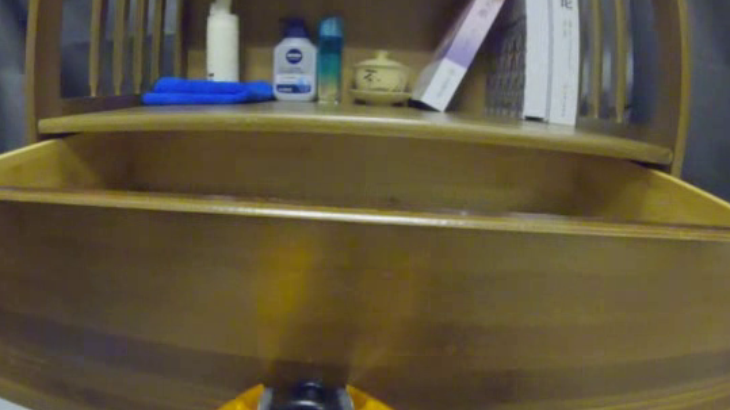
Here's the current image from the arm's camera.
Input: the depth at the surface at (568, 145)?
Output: about 29.8 cm
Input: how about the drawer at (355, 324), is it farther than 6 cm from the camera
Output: yes
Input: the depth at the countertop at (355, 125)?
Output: about 30.2 cm
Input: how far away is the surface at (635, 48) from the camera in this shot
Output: about 35.7 cm
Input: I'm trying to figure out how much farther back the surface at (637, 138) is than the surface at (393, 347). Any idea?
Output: about 20.5 cm
